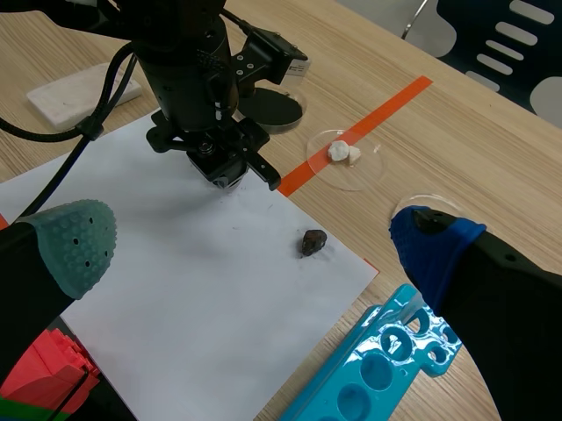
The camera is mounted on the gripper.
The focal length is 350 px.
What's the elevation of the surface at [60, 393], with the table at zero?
18 mm
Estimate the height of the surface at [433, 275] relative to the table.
196 mm
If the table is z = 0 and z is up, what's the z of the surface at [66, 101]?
15 mm
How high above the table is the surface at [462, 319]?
197 mm
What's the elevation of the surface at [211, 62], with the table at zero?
153 mm
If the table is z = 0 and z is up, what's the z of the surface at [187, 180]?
0 mm
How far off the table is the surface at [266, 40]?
133 mm
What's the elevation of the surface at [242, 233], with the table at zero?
0 mm
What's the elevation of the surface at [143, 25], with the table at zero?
177 mm
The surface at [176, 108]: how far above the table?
117 mm
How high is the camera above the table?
280 mm
